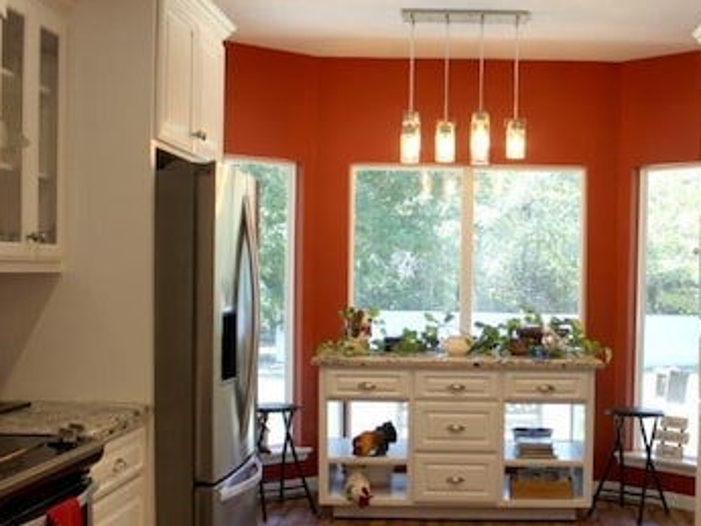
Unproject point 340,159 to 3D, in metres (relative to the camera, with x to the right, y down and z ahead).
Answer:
(-0.06, -0.65, 6.45)

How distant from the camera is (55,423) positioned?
3.26m

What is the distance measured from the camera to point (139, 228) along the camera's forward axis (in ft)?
12.1

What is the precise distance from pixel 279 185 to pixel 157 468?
9.74 ft

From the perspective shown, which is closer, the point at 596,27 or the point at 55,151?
the point at 55,151

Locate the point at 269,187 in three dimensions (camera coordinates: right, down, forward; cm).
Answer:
(-49, -46, 638)

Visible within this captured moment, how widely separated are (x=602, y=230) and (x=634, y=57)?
42.4 inches

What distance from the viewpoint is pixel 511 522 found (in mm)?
5583

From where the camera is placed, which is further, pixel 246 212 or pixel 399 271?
pixel 399 271

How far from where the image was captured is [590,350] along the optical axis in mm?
5707

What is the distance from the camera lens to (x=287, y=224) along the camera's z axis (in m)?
6.42

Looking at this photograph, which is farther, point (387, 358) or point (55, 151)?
point (387, 358)

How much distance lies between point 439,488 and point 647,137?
8.19ft

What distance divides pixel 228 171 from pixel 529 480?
277cm

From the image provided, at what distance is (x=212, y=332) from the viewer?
3.67m

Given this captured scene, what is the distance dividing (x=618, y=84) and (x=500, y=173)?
3.03 feet

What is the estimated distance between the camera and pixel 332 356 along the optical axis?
568 centimetres

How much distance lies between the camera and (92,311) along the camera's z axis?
12.2ft

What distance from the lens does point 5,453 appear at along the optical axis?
8.84 ft

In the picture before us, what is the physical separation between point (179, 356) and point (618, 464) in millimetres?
3390

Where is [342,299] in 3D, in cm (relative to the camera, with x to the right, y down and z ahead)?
(-5, 23, 641)
